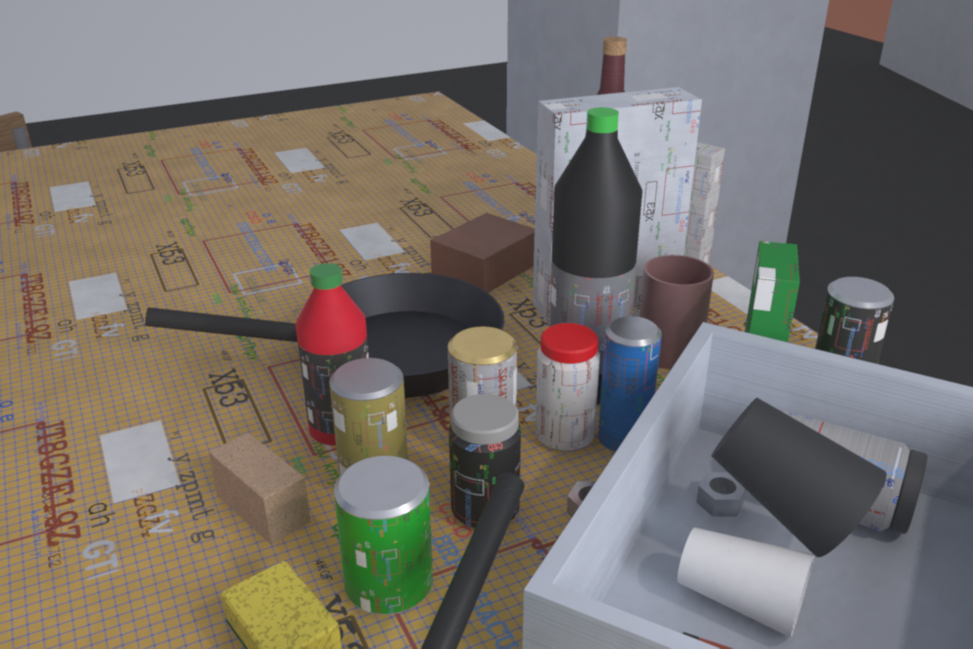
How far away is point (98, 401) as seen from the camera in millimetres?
1002

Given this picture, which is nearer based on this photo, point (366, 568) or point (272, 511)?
point (366, 568)

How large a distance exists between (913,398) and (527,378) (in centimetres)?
39.9

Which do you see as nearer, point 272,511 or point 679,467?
point 272,511

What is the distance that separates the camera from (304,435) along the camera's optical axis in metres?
0.947

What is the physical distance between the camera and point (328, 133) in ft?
5.860

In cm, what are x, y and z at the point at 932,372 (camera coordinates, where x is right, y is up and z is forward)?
(127.2, -13.8, 261.3)

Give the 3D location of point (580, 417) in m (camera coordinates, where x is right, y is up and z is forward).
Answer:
(0.092, -0.091, 0.898)

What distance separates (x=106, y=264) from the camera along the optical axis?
1294mm

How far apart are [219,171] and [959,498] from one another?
1260 millimetres

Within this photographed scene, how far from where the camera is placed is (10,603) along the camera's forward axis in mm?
753

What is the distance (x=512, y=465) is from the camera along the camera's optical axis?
79.7 centimetres

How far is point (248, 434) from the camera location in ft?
2.826

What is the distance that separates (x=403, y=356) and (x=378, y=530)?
1.316ft

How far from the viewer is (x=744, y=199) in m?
2.371

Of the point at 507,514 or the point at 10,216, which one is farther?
the point at 10,216

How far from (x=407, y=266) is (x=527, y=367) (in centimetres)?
30.6
